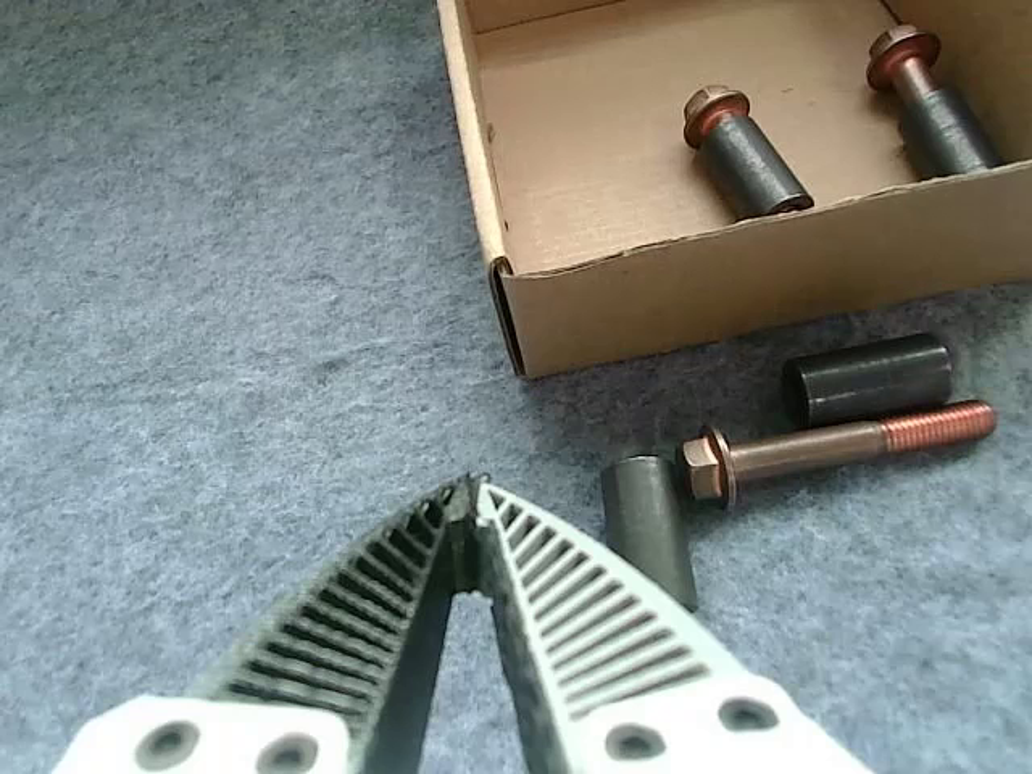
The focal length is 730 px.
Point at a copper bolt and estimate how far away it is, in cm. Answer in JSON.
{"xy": [718, 466], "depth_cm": 16.7}
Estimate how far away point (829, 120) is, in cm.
22.8
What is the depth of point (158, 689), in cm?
17.8
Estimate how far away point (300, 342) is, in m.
0.222
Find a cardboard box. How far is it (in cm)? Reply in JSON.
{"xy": [618, 257], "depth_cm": 15.8}
